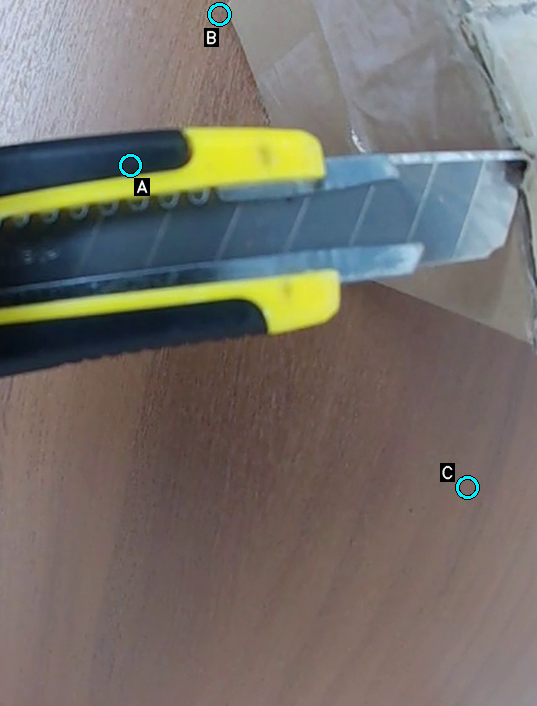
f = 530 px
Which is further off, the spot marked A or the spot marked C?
spot marked C
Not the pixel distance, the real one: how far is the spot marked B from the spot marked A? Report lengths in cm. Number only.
20.0
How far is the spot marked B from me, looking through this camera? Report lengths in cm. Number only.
20.9
